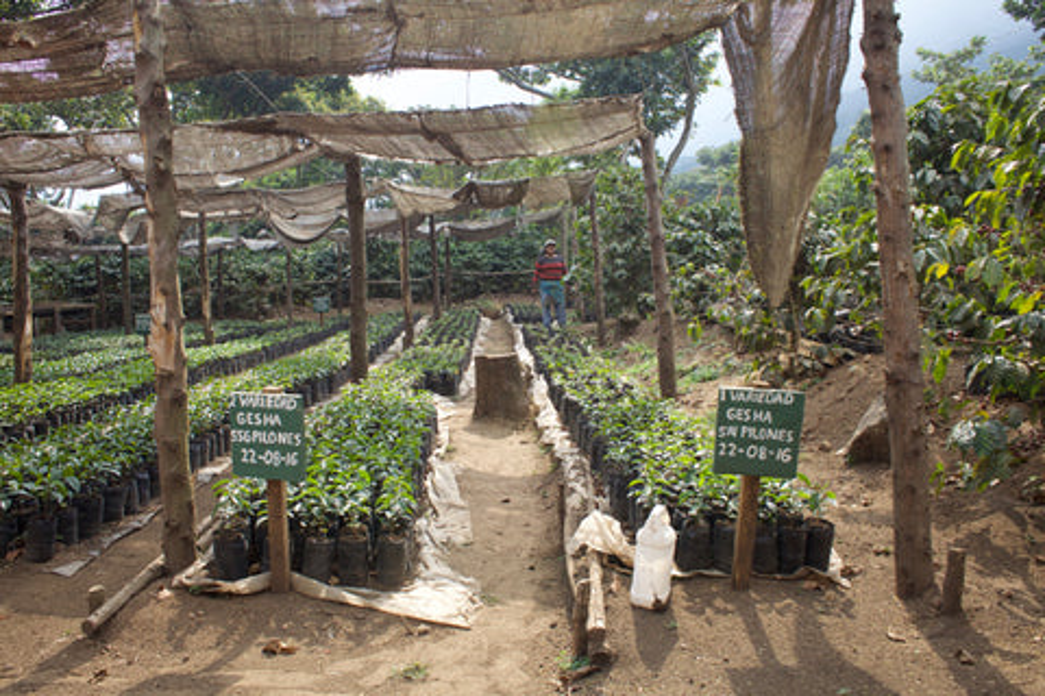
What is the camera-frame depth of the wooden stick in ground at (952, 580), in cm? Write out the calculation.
Edge pixels: (957, 547), (950, 614)
True size parallel to the image plane ≈ 31.4 cm
Size in the image = sqrt((957 - 950)^2 + (614 - 547)^2) = 67 px
Focal length ≈ 670 px
Distance = focal length * true size / size in the image = 670 * 31.4 / 67 = 314.0 cm
